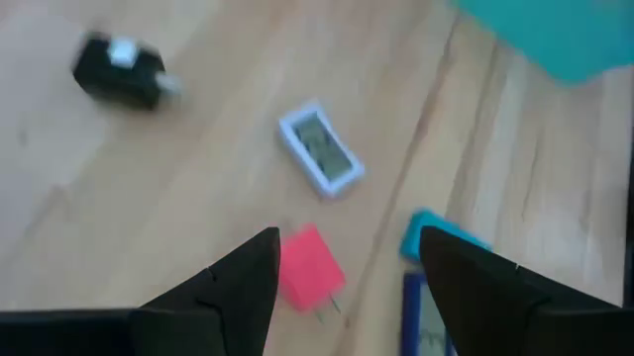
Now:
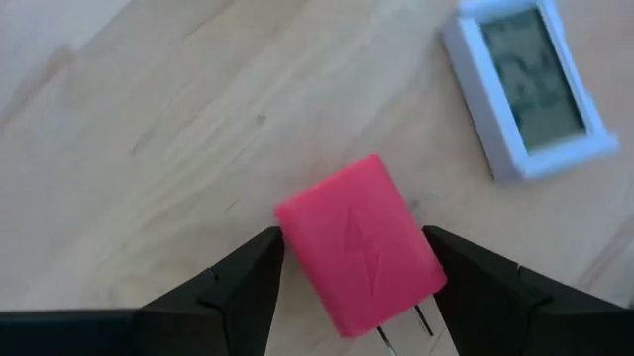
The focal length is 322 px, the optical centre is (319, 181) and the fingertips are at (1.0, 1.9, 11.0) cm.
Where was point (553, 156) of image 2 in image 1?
[341, 182]
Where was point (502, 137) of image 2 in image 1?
[317, 179]
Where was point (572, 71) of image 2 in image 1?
[337, 140]
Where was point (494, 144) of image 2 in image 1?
[315, 183]
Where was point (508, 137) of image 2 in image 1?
[319, 178]
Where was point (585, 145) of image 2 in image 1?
[353, 173]
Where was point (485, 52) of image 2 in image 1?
[298, 141]
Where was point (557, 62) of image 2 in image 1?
[331, 138]
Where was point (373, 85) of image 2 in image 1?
[248, 167]
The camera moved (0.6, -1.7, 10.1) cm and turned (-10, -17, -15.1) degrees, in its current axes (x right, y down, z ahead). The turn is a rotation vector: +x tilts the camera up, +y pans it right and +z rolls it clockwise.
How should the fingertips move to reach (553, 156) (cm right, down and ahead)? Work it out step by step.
Match in image 1: (341, 182)
Lens distortion: small
With the camera's turn undone = (341, 182) rotated by (10, 17, 15.1) degrees = (449, 143)
Disparity in x = 449 - 553 = -104 px
Pixels from centre = 449 - 319 = 130 px
Depth = (focal length × move right - pixels from centre × move ahead) / disparity = (322 × 0.6 - 130 × 10.1) / (-104) = (193.2 - 1313) / (-104) = -1119.8 / (-104) = 10.8 cm
Right of the camera = (x - centre x) × depth / focal length = (553 - 319) × 10.8 / 322 = 7.8 cm
Down from the camera = (y - centre y) × depth / focal length = (156 - 181) × 10.8 / 322 = -0.8 cm
From the fingertips = (right, down, depth) - fingertips = (7.8, -0.8, 10.8) - (1.0, 1.9, 11.0) = (6.8, -2.7, -0.2) cm
If I closed now, would that point be between the fingertips? no
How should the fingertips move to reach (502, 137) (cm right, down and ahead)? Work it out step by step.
Match in image 1: (317, 179)
Lens distortion: small
With the camera's turn undone = (317, 179) rotated by (10, 17, 15.1) degrees = (424, 134)
Disparity in x = 424 - 502 = -78 px
Pixels from centre = 424 - 319 = 105 px
Depth = (focal length × move right - pixels from centre × move ahead) / disparity = (322 × 0.6 - 105 × 10.1) / (-78) = (193.2 - 1060.5) / (-78) = -867.3 / (-78) = 11.1 cm
Right of the camera = (x - centre x) × depth / focal length = (502 - 319) × 11.1 / 322 = 6.3 cm
Down from the camera = (y - centre y) × depth / focal length = (137 - 181) × 11.1 / 322 = -1.5 cm
From the fingertips = (right, down, depth) - fingertips = (6.3, -1.5, 11.1) - (1.0, 1.9, 11.0) = (5.3, -3.4, 0.1) cm
If I closed now, would that point be between the fingertips? no
